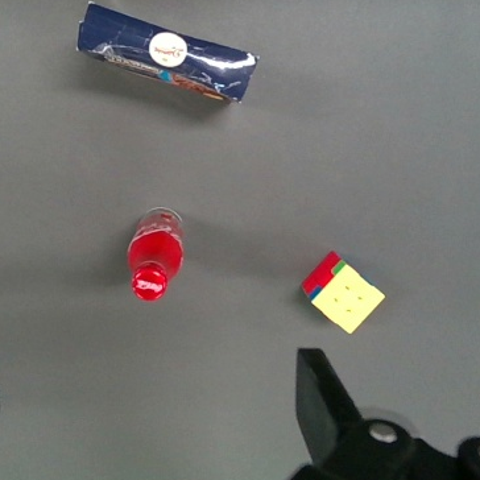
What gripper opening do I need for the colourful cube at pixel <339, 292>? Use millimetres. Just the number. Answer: 71
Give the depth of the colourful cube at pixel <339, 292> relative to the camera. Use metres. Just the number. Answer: 0.53
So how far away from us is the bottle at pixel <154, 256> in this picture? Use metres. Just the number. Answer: 0.44
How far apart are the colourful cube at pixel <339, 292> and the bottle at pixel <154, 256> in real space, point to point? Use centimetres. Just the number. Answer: 22
